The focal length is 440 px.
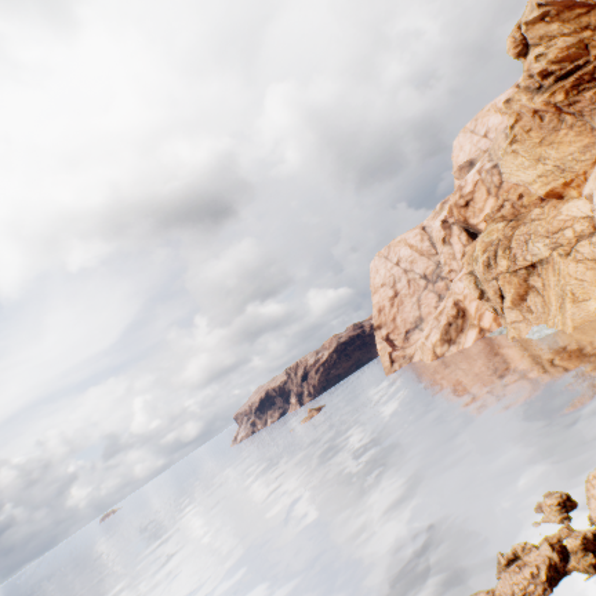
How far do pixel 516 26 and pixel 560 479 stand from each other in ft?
154

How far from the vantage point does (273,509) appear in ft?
208

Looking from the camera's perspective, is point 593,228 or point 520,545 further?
point 593,228

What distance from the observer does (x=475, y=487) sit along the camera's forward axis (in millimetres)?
34079

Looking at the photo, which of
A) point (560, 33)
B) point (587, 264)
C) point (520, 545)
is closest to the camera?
point (520, 545)

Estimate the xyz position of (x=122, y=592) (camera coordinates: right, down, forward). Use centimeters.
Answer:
(-2818, 4620, 7502)

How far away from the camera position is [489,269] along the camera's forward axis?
228ft

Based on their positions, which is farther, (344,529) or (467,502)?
(344,529)

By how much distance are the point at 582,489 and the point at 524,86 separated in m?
50.8

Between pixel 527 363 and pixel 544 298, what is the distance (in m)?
14.0

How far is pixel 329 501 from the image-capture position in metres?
51.8

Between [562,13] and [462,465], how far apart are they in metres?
42.7

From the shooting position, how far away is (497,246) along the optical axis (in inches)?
2736

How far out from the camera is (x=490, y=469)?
3509 centimetres

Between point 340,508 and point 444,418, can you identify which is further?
point 444,418

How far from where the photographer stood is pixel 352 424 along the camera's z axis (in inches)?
3276

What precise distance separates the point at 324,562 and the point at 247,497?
46.8m

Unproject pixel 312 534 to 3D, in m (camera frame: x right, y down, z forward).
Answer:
(1.31, 22.58, 45.83)

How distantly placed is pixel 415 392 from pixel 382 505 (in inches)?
1382

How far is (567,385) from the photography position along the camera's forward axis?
131 ft

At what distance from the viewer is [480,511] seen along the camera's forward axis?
101 feet

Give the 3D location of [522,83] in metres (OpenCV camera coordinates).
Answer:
(29.91, -28.93, 57.18)

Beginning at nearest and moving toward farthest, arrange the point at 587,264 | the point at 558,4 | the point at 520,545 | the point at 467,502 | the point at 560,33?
the point at 520,545
the point at 467,502
the point at 558,4
the point at 560,33
the point at 587,264
